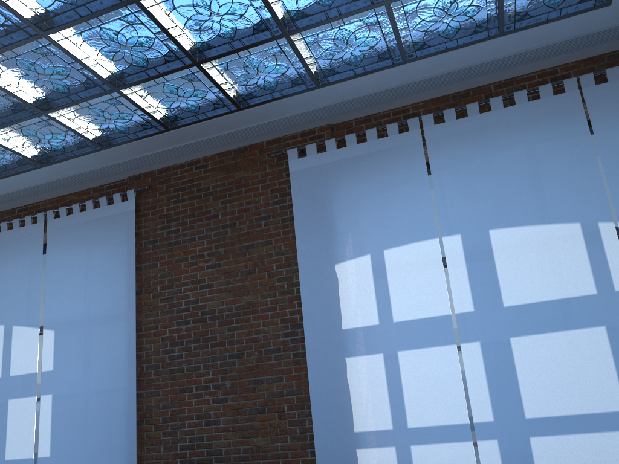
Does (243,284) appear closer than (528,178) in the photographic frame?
No

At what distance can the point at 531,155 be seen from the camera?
14.9ft

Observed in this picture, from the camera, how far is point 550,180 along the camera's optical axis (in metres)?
4.44

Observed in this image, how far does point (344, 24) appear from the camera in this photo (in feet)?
13.1

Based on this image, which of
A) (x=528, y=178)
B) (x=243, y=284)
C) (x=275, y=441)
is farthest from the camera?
(x=243, y=284)

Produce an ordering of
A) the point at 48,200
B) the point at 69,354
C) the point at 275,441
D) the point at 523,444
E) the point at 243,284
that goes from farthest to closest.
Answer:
the point at 48,200 > the point at 69,354 > the point at 243,284 > the point at 275,441 > the point at 523,444

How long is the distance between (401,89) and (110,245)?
3.46 metres

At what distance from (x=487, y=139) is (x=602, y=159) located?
92cm

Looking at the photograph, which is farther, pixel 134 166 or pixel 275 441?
pixel 134 166

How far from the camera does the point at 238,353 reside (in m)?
5.12

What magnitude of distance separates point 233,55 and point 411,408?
10.4ft

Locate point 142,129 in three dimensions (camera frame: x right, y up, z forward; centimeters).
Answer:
(-161, 119, 516)

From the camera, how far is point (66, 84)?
4.37 m

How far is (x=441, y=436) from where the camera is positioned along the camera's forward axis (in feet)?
14.0

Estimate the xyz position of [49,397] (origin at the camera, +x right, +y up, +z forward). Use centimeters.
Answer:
(-274, -152, 565)

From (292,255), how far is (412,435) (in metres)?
1.94

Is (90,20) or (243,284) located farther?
(243,284)

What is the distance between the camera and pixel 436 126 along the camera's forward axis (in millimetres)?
4889

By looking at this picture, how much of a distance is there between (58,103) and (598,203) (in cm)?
457

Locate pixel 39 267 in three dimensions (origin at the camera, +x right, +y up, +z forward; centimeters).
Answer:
(-308, -16, 612)

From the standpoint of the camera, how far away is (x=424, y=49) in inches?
172

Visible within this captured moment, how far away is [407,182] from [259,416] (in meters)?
2.52

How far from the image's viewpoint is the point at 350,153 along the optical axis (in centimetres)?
512
